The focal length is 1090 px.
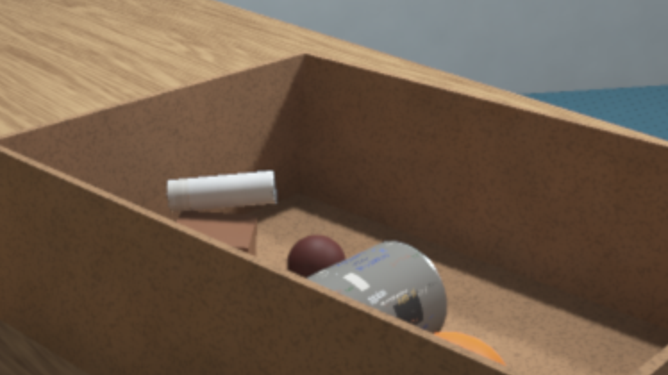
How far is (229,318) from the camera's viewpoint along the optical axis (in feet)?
1.730

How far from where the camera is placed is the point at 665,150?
68.6 centimetres

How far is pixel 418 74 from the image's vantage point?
1238 millimetres

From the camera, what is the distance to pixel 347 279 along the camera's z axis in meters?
0.608

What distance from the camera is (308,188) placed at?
88.3cm

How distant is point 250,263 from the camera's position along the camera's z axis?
1.662 ft

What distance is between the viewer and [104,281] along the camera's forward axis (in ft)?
1.930

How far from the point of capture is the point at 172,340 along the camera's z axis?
562mm

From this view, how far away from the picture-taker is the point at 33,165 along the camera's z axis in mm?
604
